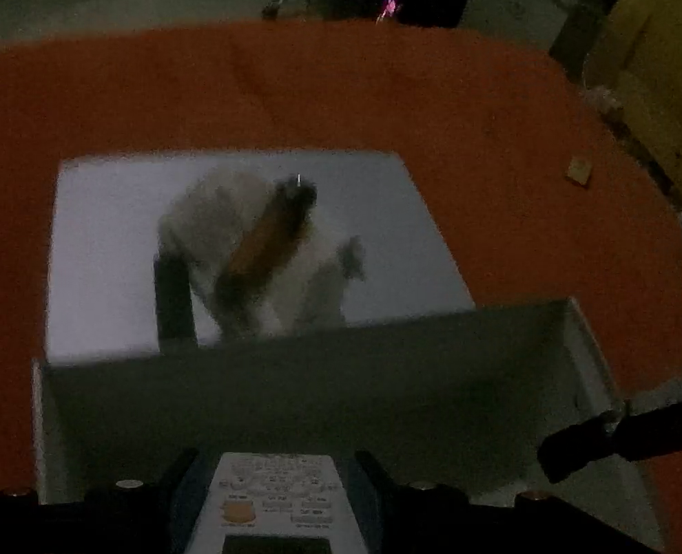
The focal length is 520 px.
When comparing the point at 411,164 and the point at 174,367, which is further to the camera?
the point at 411,164

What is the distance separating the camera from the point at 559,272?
553mm

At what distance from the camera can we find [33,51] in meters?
0.60

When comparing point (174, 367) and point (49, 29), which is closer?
point (174, 367)

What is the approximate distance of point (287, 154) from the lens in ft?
1.72

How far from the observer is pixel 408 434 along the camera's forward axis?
35.5cm

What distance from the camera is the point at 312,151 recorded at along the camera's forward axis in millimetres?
533

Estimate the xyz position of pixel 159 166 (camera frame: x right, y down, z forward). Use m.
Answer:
(-0.175, -0.113, 0.477)

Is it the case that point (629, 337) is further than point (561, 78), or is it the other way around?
point (561, 78)

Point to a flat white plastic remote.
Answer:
(277, 524)

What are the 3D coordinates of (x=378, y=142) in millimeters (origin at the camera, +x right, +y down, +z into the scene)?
(48, -165, 617)

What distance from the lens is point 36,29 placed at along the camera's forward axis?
6.319 ft

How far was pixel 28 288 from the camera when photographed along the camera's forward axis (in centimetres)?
37.5

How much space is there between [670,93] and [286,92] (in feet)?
2.41

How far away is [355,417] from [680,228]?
70.8cm

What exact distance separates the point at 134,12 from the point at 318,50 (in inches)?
75.67

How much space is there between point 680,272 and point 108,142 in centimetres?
77.9

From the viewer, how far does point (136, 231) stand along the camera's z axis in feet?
1.37
